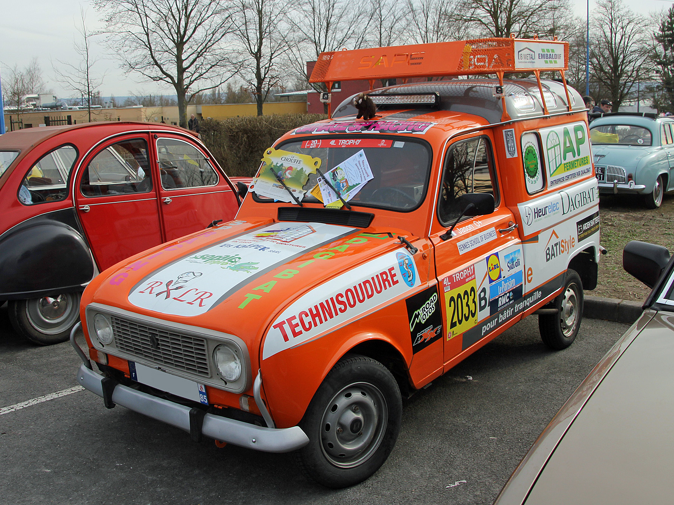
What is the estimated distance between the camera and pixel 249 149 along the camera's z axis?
15.4 m

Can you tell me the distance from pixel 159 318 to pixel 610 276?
5904 millimetres

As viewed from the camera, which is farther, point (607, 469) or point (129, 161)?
point (129, 161)

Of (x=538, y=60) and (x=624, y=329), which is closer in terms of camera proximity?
(x=538, y=60)

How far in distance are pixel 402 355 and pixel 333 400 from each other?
582 millimetres

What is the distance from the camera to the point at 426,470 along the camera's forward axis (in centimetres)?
348

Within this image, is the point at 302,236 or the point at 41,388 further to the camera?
the point at 41,388

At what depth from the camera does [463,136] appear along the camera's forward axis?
4240mm

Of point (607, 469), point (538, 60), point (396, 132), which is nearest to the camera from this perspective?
point (607, 469)

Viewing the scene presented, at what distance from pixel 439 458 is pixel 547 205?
2343 millimetres

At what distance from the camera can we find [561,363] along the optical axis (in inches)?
200

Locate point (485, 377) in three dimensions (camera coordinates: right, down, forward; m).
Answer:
(1.21, 1.02, 4.82)

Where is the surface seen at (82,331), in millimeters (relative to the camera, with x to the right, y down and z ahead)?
(-1651, 512, 3783)

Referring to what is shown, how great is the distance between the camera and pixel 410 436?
386 centimetres

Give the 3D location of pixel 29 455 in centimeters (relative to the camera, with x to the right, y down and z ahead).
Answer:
(-195, 129, 368)

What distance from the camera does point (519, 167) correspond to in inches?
183

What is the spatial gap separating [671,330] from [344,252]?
5.67ft

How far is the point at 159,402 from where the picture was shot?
3144mm

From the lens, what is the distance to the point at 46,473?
347cm

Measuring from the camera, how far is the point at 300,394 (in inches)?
114

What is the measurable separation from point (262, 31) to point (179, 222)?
89.8 ft

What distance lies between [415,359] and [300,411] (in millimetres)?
966

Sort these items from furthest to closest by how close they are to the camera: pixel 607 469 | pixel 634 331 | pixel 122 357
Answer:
1. pixel 122 357
2. pixel 634 331
3. pixel 607 469
